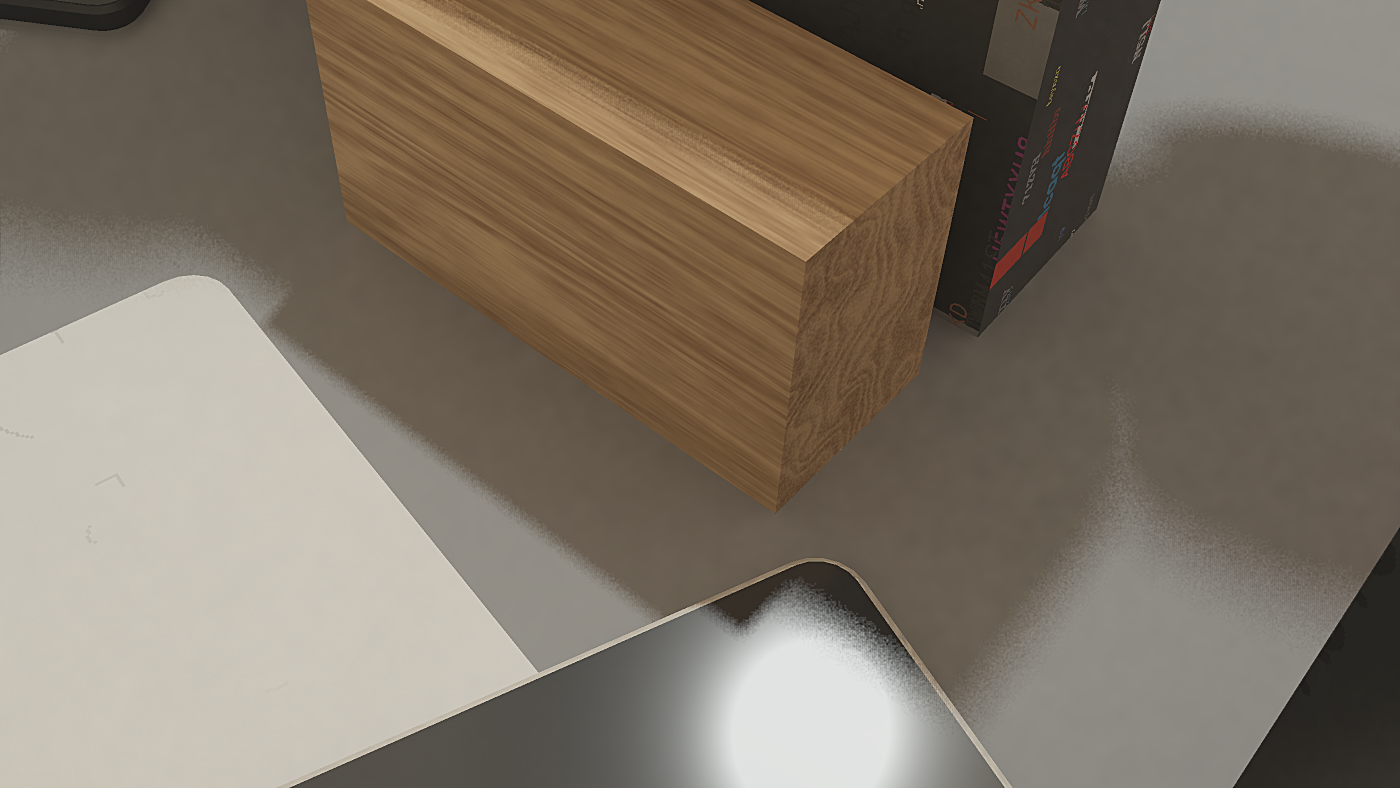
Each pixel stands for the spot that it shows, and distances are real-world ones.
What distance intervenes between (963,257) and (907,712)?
0.11 meters

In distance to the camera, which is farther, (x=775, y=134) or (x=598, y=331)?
(x=598, y=331)

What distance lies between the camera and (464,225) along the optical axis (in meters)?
0.35

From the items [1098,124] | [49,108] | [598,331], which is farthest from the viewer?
[49,108]

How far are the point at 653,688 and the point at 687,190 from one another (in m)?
0.09

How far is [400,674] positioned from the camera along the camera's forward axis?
0.30 m

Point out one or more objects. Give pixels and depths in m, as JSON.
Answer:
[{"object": "block", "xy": [658, 205], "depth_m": 0.293}]

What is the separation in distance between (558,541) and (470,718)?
0.05 metres

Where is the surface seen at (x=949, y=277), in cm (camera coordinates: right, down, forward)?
(5.7, -2.7, 35.8)

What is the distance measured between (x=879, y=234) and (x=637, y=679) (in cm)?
9.5

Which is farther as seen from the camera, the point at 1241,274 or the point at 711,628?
the point at 1241,274

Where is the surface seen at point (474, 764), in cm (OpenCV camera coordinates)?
(-4.1, 6.7, 28.1)

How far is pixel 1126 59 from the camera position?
1.143 feet

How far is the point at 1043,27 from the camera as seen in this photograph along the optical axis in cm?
30.0

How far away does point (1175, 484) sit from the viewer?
0.34 meters

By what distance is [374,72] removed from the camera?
0.33 m

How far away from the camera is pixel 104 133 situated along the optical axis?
0.40 m

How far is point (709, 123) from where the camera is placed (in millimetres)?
297
